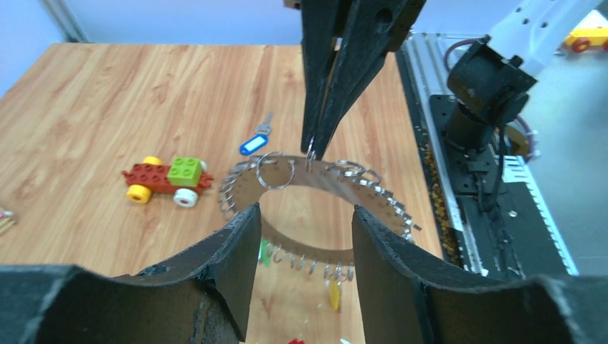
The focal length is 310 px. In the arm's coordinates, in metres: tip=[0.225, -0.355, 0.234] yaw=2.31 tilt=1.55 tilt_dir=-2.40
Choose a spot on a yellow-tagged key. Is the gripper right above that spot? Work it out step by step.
Yellow-tagged key: at (334, 290)
Spot straight below the gripper: (316, 322)
Gap right in the picture: about 0.020 m
Gap up in the picture: about 0.032 m
Picture right, in the arm's axes = (cos(yaw), sin(yaw)) = (cos(2.31), sin(2.31)) = (-0.674, 0.739)
Picture up, in the arm's axes = (-sin(yaw), cos(yaw)) = (-0.739, -0.674)
Move = gap right * picture right + gap up * picture up = 0.020 * (-0.674, 0.739) + 0.032 * (-0.739, -0.674) = (-0.037, -0.007) m
Goal = tip + move = (0.225, -0.355) + (-0.037, -0.007) = (0.188, -0.362) m
Distance to move = sqrt((-0.037)^2 + (-0.007)^2) = 0.038 m
Lined up (within 0.02 m)? 0.038 >= 0.02, so no
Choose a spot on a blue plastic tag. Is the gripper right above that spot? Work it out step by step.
Blue plastic tag: at (256, 142)
Spot straight below the gripper: (316, 322)
Gap right in the picture: about -0.089 m
Gap up in the picture: about 0.249 m
Picture right, in the arm's axes = (cos(yaw), sin(yaw)) = (cos(2.31), sin(2.31)) = (-0.674, 0.739)
Picture up, in the arm's axes = (-sin(yaw), cos(yaw)) = (-0.739, -0.674)
Move = gap right * picture right + gap up * picture up = -0.089 * (-0.674, 0.739) + 0.249 * (-0.739, -0.674) = (-0.124, -0.234) m
Goal = tip + move = (0.225, -0.355) + (-0.124, -0.234) = (0.101, -0.589) m
Distance to move = sqrt((-0.124)^2 + (-0.234)^2) = 0.265 m
Lined up (within 0.02 m)? 0.265 >= 0.02, so no
